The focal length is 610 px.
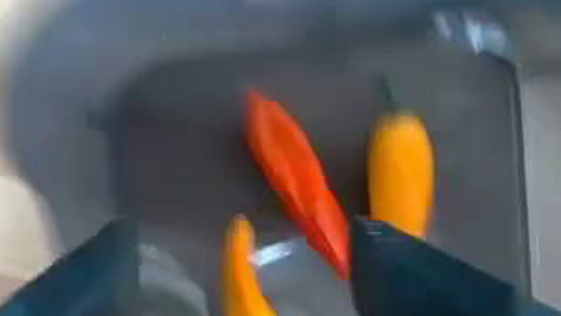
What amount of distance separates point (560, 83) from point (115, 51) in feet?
0.427

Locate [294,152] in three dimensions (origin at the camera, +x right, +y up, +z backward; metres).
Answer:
(0.003, 0.002, -0.168)

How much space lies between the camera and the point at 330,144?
17.7 centimetres

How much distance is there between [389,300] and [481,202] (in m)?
0.107

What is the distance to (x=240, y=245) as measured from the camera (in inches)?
6.80

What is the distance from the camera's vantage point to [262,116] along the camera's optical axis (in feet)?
0.553

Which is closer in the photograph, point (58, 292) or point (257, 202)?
point (58, 292)

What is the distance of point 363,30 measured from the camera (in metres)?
0.175

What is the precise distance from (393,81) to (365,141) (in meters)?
0.019

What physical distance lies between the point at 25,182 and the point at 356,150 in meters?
0.094

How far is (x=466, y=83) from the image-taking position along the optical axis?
18.4 cm

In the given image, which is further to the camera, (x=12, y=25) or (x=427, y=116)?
(x=427, y=116)

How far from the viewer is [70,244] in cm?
16.6

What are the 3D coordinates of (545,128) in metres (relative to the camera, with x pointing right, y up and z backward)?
(0.077, 0.009, -0.190)

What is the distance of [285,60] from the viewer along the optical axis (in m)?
0.172

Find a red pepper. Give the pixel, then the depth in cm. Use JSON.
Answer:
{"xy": [296, 186], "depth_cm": 16.9}

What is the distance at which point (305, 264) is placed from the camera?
0.591 ft

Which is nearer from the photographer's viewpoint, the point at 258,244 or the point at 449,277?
the point at 449,277
